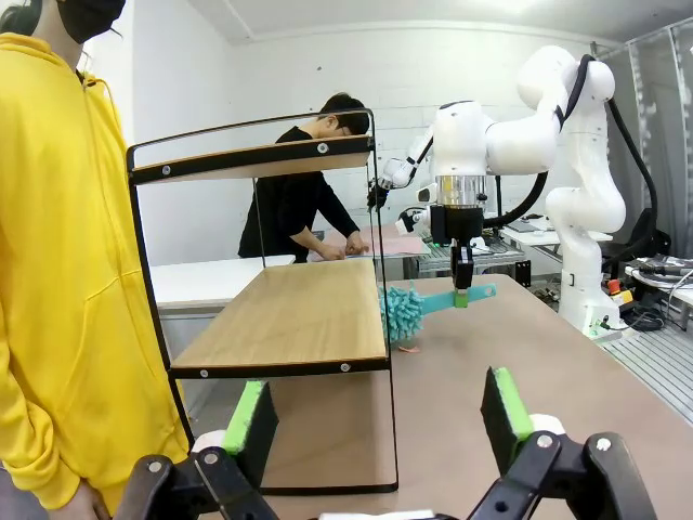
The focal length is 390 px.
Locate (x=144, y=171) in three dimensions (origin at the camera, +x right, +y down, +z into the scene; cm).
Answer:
(-17.4, -9.0, 28.4)

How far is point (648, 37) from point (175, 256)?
420.3 centimetres

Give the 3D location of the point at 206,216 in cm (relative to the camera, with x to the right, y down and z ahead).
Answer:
(-104.2, -44.9, 259.0)

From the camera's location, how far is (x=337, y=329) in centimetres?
38.4

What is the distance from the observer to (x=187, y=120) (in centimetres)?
232.4

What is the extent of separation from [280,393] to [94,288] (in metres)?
0.317

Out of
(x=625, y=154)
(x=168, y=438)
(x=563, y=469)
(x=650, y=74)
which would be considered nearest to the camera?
(x=563, y=469)

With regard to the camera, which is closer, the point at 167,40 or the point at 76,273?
the point at 76,273

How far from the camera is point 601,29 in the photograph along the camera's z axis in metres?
2.708

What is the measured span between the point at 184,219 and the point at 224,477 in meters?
2.417

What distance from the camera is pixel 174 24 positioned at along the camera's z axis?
1.999 m

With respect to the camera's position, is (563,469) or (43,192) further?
(43,192)

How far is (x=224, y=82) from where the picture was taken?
303.2cm

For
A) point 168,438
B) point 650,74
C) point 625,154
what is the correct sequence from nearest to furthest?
point 168,438 < point 650,74 < point 625,154

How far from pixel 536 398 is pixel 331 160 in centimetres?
41.2

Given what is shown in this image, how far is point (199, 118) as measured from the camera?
2525mm

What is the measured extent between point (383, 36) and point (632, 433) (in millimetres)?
3776

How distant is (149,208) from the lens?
184.5 cm

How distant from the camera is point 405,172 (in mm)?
1968

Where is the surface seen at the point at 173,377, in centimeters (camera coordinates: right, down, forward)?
(-16.9, 9.1, 33.2)

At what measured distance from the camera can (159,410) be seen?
1.805ft

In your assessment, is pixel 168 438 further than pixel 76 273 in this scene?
Yes

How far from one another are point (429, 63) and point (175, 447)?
369.7 cm
